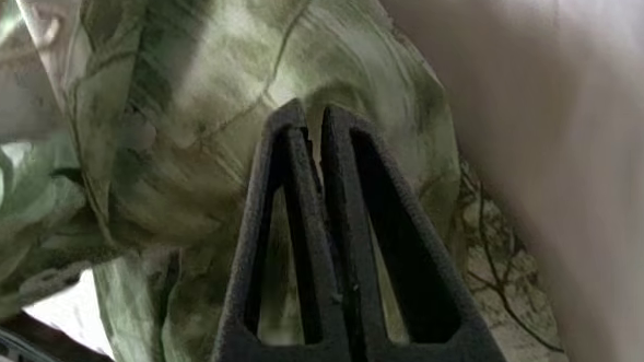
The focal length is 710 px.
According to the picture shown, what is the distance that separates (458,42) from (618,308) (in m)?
0.118

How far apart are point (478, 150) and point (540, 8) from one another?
6.3 cm

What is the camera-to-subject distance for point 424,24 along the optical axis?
0.277 m

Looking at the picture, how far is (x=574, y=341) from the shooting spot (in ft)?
0.965

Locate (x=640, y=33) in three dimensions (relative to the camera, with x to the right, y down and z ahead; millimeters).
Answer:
(102, -48, 233)

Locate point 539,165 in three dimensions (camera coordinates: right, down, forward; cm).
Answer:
(8.2, -0.6, 27.5)

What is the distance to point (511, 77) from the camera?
26.6 cm

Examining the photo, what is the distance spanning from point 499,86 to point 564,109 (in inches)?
0.99

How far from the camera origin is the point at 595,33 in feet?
0.792

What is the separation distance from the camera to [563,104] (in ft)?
0.848

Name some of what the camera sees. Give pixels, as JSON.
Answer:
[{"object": "shirt", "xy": [217, 41]}]

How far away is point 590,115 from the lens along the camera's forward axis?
0.838 ft

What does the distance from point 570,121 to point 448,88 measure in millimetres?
47

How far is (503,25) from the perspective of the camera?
0.259m

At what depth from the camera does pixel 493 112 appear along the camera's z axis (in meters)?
0.276
